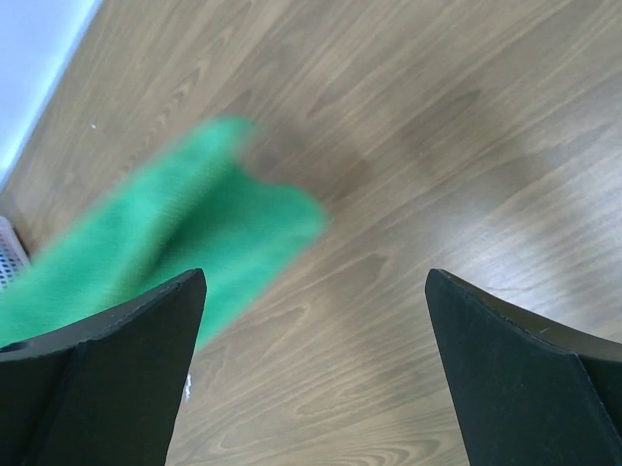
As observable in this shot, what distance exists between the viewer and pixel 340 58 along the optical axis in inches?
12.97

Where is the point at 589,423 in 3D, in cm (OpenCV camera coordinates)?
(4.6, 3.2, 6.1)

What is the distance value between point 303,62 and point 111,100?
0.296m

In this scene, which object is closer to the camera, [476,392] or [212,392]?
[476,392]

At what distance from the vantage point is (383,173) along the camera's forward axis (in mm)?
340

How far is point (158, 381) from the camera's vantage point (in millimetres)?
103

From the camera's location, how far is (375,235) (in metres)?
0.354

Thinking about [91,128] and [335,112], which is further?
[91,128]

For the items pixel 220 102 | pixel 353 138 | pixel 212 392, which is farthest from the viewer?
pixel 212 392

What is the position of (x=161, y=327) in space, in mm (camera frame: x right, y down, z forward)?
(-41, 26, 105)

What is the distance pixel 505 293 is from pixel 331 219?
16.3 cm

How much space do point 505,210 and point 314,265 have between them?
0.180 meters

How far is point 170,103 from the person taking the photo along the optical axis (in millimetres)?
444

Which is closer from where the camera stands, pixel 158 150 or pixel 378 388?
pixel 378 388

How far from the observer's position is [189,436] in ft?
1.773

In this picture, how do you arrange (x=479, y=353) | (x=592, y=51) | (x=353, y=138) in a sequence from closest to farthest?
(x=479, y=353)
(x=592, y=51)
(x=353, y=138)

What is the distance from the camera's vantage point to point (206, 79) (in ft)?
1.343

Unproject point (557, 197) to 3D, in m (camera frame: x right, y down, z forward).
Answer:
(0.186, -0.027, 0.282)

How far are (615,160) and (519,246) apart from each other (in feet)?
0.283

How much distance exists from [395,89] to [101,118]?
1.350 ft

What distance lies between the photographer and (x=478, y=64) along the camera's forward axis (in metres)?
0.290

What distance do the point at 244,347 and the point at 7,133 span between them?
0.505 m

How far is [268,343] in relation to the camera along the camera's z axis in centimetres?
43.7
